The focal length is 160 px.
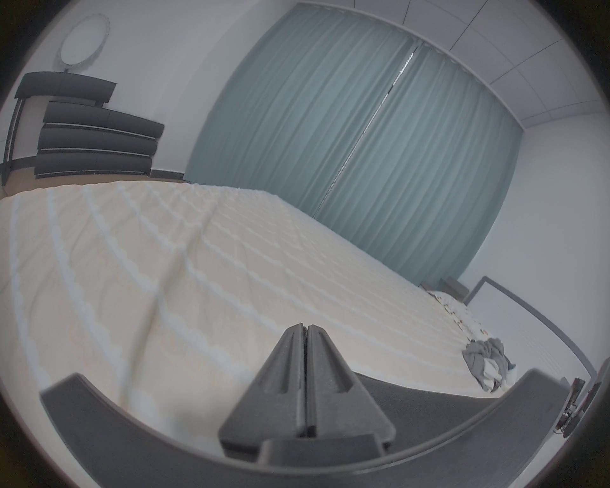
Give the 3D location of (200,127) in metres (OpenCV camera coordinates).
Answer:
(-1.167, -1.307, 1.428)

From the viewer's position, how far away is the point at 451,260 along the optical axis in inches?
54.46

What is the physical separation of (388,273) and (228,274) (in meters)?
0.960

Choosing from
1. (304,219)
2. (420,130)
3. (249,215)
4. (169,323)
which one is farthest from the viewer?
(420,130)

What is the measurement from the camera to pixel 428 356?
31.4 centimetres

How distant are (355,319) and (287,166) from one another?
143.4cm

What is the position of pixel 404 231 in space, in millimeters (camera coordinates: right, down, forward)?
(925, -114, 1378)

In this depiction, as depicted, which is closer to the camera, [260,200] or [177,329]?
[177,329]

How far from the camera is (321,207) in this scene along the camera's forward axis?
1458 mm

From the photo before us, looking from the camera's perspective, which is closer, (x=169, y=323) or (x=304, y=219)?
(x=169, y=323)

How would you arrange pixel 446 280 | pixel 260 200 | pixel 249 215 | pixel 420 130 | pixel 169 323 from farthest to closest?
pixel 446 280
pixel 420 130
pixel 260 200
pixel 249 215
pixel 169 323

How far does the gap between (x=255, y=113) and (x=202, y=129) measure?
2.222 ft

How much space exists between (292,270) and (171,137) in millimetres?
1978

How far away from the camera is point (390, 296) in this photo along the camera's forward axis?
56.8cm

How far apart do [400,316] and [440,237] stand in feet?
4.553

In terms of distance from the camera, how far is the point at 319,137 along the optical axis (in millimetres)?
1312

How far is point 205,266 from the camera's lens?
0.227 m

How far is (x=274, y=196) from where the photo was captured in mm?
1120

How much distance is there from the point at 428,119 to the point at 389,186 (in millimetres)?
813

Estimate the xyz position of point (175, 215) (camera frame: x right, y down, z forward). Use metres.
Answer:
(-0.263, -0.057, 0.280)

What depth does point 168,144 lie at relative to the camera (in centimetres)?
125.2

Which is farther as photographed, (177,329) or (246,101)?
(246,101)

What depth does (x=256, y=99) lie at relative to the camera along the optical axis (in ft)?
4.240
